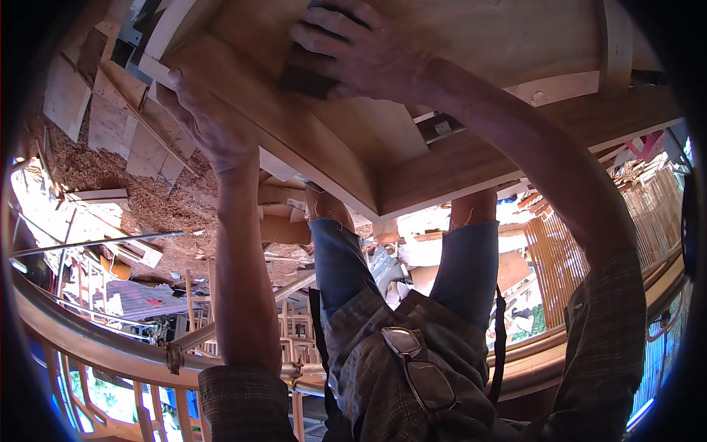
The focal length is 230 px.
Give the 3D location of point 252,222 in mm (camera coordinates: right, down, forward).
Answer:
(-90, -3, 187)

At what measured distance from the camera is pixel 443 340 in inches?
12.19

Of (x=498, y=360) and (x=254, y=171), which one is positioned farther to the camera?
(x=498, y=360)

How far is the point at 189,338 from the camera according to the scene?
458 millimetres

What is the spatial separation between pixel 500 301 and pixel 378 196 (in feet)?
1.016

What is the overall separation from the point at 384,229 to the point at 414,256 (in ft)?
3.774

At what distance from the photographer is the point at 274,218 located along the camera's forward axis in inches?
45.20

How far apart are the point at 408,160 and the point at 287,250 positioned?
1632 millimetres

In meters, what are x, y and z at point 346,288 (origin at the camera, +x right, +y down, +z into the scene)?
(-0.014, 0.115, 0.407)

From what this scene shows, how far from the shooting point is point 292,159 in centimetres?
21.3

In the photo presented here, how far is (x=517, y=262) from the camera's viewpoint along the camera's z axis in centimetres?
218.9

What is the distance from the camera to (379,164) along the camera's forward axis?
336 mm

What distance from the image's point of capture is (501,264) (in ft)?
8.265

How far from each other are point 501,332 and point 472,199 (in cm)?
24.6

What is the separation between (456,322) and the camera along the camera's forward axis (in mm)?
338

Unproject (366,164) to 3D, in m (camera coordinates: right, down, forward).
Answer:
(0.018, -0.093, 0.337)

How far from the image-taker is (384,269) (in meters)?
2.461

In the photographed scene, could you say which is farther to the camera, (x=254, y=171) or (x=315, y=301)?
(x=315, y=301)

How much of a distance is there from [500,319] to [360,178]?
1.176ft

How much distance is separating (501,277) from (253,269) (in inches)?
118.08
